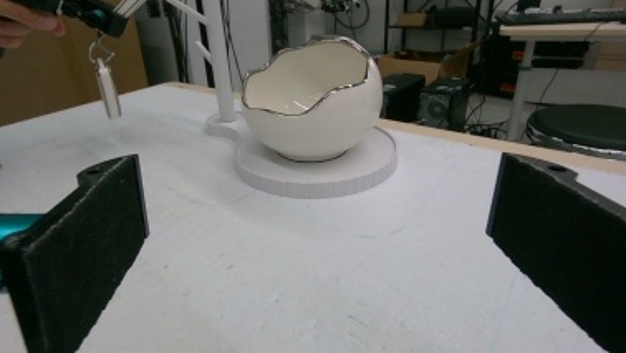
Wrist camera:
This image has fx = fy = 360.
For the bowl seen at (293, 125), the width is 0.122 metres.
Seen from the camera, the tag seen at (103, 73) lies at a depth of 0.388 metres.
